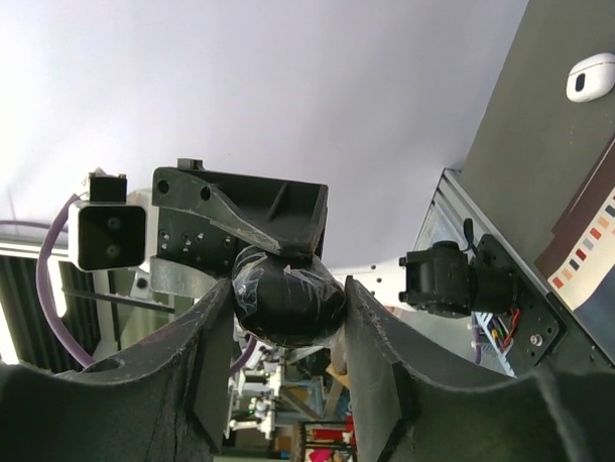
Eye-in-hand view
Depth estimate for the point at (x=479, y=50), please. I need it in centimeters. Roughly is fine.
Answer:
65
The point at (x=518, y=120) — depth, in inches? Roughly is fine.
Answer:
22
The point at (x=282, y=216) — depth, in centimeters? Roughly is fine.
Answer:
20
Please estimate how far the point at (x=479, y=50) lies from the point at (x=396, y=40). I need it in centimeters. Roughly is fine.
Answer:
14
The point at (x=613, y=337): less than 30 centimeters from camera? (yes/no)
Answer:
no
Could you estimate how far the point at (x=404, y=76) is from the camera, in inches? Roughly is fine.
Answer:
26
